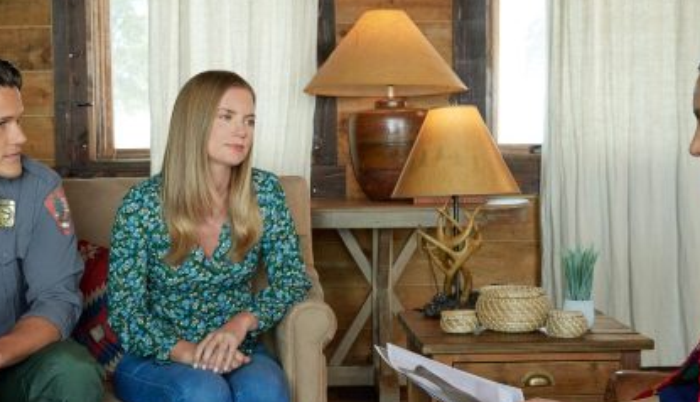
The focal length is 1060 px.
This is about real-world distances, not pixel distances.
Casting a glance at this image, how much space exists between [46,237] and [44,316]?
0.64 feet

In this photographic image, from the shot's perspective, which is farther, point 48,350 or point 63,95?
point 63,95

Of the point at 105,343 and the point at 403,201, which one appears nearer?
the point at 105,343

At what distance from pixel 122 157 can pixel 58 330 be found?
7.03ft

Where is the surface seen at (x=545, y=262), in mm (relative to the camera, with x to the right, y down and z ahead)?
(777, 245, 4215)

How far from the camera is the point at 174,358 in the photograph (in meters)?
2.26

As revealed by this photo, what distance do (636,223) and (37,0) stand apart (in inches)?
99.0

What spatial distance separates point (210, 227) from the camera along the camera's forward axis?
241 centimetres

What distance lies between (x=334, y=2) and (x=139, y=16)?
81cm

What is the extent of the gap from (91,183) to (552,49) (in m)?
2.10

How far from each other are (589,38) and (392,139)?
0.95 metres

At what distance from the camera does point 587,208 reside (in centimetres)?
417

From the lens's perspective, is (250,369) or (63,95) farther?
(63,95)

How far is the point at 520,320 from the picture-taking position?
231cm

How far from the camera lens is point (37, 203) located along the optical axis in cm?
238

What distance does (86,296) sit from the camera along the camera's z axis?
2.52 m

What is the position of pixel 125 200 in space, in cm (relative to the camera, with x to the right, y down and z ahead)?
(-50, 0, 239)

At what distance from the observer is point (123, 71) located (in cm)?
436

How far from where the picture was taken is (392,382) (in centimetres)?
386

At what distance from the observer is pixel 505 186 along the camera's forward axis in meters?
2.39

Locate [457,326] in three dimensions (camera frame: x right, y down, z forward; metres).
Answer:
(0.24, 0.27, 2.31)
